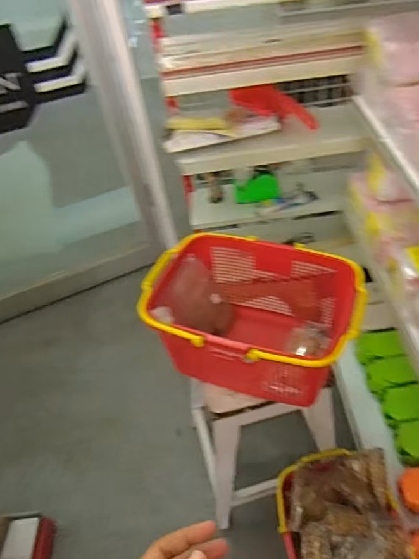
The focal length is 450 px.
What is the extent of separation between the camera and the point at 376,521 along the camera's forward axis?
1.057 m

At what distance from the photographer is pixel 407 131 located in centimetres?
98.6

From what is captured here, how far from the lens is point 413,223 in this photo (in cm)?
131.9

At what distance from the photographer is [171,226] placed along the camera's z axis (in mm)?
2190

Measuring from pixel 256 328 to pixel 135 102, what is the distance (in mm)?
1130

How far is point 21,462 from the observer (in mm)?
1697

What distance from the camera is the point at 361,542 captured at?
1.024 metres

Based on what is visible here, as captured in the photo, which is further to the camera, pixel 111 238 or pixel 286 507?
pixel 111 238

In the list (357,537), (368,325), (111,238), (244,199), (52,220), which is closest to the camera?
(357,537)

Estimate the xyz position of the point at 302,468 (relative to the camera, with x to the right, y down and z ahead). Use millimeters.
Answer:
(254, 511, 1162)

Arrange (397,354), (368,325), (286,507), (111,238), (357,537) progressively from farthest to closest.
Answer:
1. (111,238)
2. (368,325)
3. (397,354)
4. (286,507)
5. (357,537)

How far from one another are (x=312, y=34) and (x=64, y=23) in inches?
32.38

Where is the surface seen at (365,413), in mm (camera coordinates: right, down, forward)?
(529, 455, 1451)

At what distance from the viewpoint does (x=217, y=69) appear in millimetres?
1483

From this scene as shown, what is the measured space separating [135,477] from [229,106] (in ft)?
4.432

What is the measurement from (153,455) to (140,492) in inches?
5.14

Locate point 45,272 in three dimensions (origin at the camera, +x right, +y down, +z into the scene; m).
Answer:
(-0.776, -0.022, 2.284)

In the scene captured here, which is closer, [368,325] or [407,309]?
[407,309]

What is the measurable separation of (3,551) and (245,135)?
1.509m

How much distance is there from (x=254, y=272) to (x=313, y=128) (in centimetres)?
72.6

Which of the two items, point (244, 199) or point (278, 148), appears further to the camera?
point (244, 199)

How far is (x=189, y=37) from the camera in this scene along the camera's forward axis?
146.8cm

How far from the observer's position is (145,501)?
1581 mm
